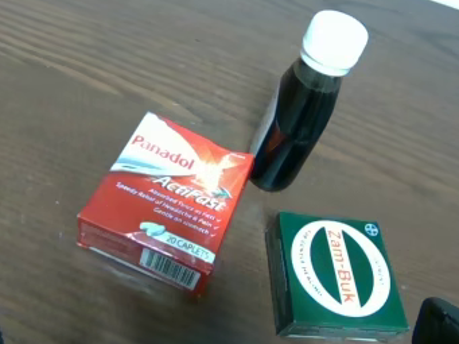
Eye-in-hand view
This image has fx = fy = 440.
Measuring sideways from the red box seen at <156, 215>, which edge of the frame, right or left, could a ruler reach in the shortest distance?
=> Left.
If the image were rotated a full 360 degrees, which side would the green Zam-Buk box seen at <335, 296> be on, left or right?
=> Right.
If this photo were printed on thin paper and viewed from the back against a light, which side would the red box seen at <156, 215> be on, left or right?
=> Right.
